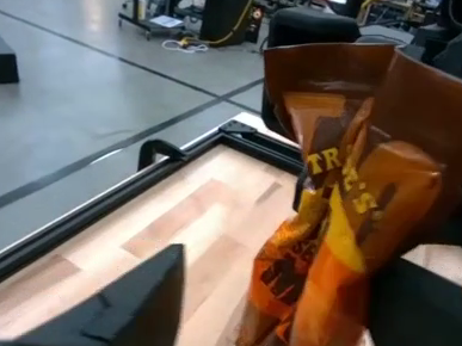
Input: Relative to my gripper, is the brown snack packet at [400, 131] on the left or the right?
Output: right
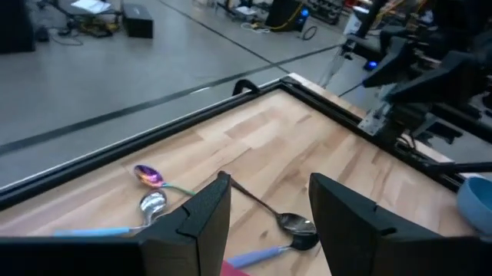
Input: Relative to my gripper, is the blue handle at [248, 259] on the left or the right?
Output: left
